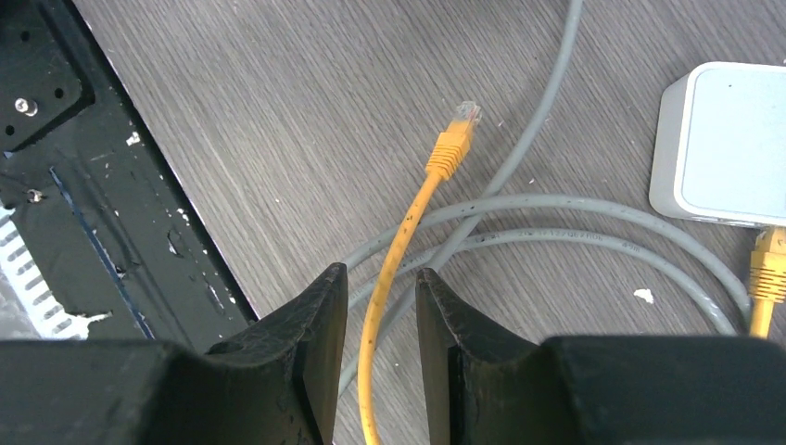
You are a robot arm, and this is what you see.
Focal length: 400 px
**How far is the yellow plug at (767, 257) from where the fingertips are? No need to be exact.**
18 cm

